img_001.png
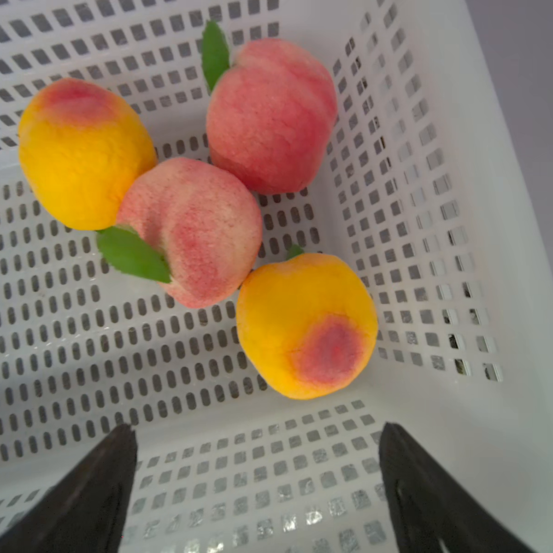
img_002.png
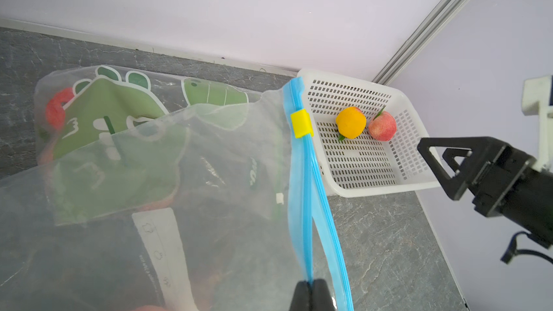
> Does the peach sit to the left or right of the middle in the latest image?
right
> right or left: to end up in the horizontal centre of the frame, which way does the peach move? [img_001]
right
